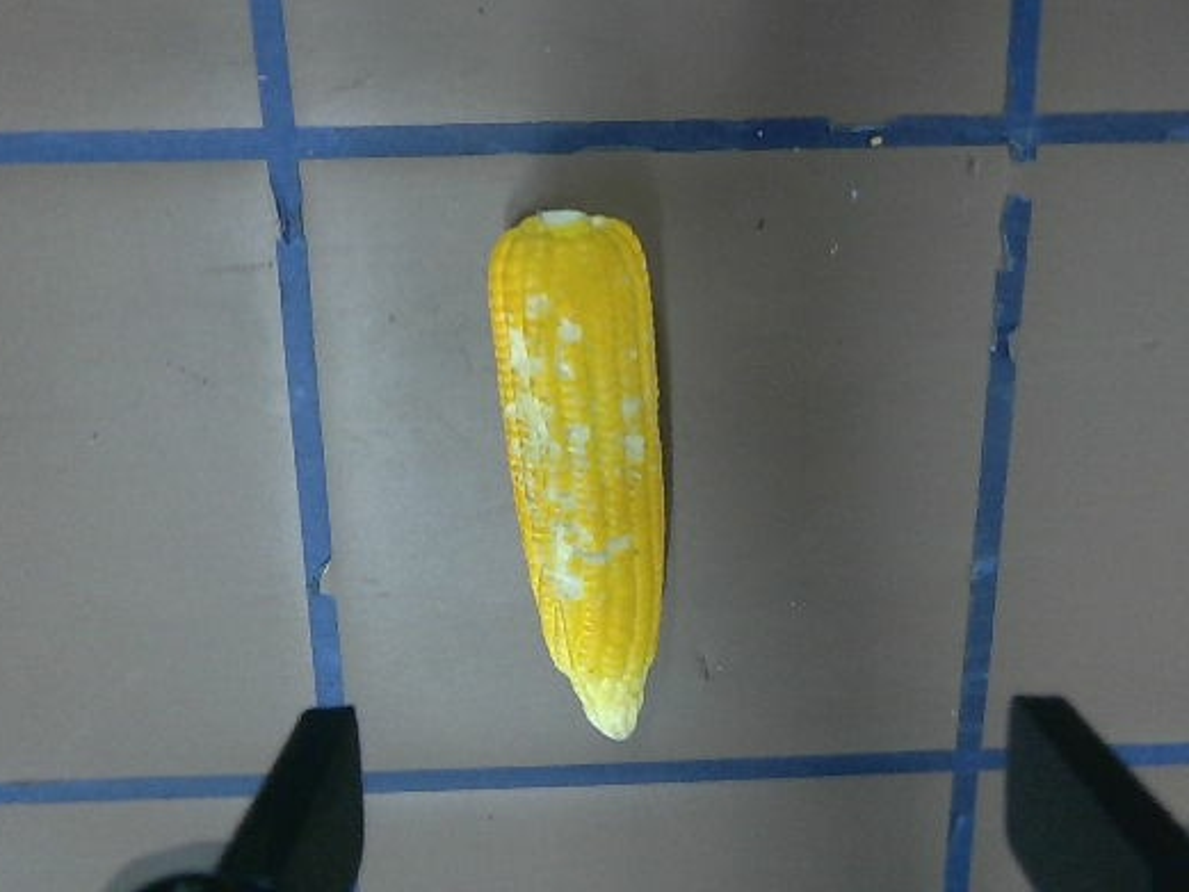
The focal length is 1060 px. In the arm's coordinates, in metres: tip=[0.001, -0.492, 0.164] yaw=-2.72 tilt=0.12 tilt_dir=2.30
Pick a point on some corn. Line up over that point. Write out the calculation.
Corn: at (569, 274)
Going straight down, the gripper lands at: (617, 419)
Gap right in the image ≈ -0.014 m
Gap up in the image ≈ 0.045 m
Image right, in the arm's axes = (cos(yaw), sin(yaw)) = (cos(-2.72), sin(-2.72)) = (-0.912, -0.409)
Image up, in the arm's axes = (-sin(yaw), cos(yaw)) = (0.409, -0.912)
Move = gap right × image right + gap up × image up = -0.014 × (-0.912, -0.409) + 0.045 × (0.409, -0.912) = (0.031, -0.035) m
Target = tip + move = (0.001, -0.492) + (0.031, -0.035) = (0.032, -0.527) m
Length of the move = √(0.031² + (-0.035)²) = 0.047 m
Lined up before the move (within 0.02 m)? 0.047 ≥ 0.02, so no
